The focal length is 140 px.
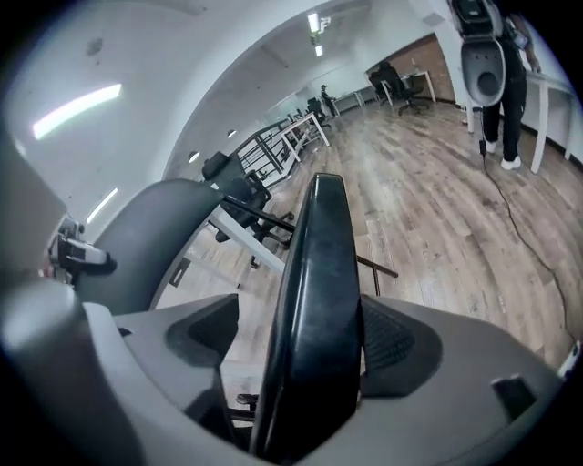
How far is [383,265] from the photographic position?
2.176 ft

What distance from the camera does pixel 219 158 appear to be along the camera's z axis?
1.328 meters

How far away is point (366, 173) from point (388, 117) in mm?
2289

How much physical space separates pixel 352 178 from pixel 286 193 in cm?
104.8

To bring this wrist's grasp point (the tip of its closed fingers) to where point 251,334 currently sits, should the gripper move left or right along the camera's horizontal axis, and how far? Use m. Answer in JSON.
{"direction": "left", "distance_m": 0.300}

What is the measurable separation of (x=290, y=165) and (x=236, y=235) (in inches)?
108.22

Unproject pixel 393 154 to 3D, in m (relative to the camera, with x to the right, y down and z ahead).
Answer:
(1.109, -0.845, 1.220)

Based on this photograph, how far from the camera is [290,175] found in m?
2.637

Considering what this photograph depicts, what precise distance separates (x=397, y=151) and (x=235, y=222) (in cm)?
177.5

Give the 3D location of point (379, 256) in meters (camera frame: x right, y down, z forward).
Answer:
(0.495, 0.150, 0.711)

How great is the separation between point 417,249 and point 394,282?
224mm

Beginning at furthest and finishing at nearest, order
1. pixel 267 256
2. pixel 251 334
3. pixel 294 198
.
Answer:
pixel 294 198
pixel 251 334
pixel 267 256

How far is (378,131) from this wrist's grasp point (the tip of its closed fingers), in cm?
284.3

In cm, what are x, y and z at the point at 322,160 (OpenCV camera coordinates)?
(51.2, -120.2, 220.4)

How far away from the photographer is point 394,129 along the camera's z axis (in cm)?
156.2

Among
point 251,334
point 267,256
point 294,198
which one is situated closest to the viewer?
point 267,256

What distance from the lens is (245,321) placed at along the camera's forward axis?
3.205 ft

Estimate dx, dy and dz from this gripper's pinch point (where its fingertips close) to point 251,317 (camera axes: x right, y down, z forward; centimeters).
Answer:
(-32.2, 64.2, 86.3)

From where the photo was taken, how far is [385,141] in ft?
4.863

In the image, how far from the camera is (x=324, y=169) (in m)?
1.891

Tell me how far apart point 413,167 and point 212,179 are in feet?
6.744

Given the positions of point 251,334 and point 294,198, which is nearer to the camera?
point 251,334

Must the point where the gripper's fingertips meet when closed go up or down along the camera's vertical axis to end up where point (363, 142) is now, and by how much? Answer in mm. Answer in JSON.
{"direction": "up", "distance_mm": 1437}

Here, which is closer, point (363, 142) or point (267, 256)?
point (267, 256)

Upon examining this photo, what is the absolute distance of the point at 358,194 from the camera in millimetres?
1147

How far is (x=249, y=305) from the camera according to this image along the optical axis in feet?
3.504
